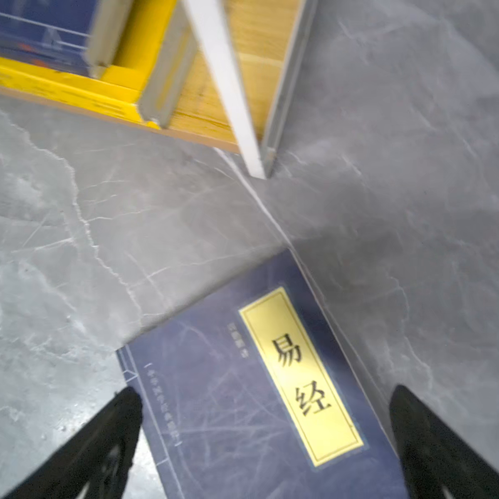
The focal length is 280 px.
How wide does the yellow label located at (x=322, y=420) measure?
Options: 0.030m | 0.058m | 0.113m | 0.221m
0.030m
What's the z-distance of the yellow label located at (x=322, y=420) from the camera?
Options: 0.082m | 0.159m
0.159m
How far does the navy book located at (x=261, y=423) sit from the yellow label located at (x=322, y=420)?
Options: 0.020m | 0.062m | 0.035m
0.035m
